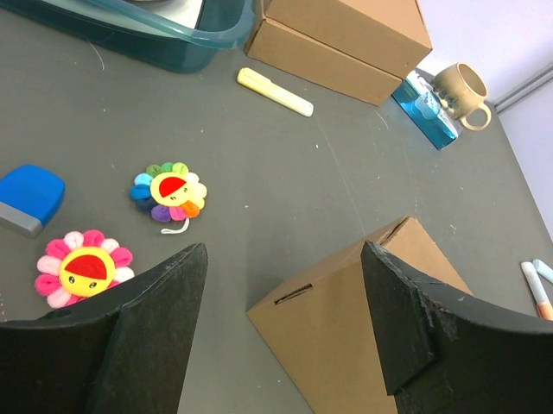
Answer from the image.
Horizontal centring requires the thicker cardboard box at (384, 34) to move toward the left.
In order to be centred horizontally, the cream mug at (460, 88) would have to be shifted to the left.
